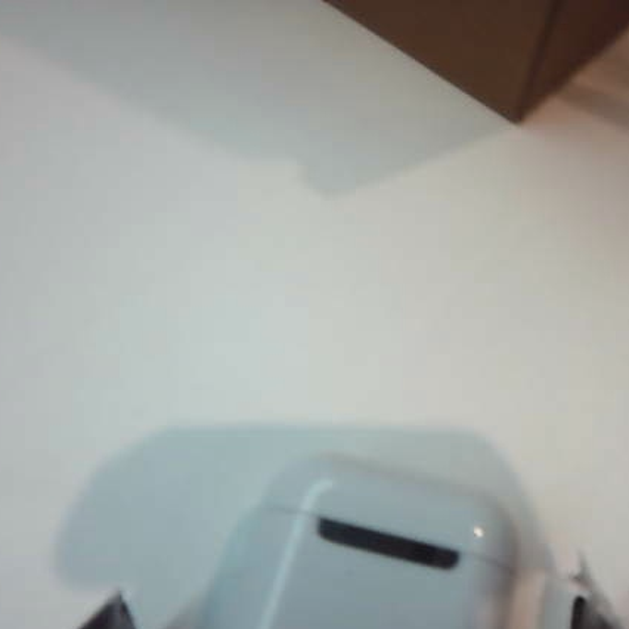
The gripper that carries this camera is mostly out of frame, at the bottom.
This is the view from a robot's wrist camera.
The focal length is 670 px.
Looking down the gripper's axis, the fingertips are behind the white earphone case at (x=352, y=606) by 0.3 inches.
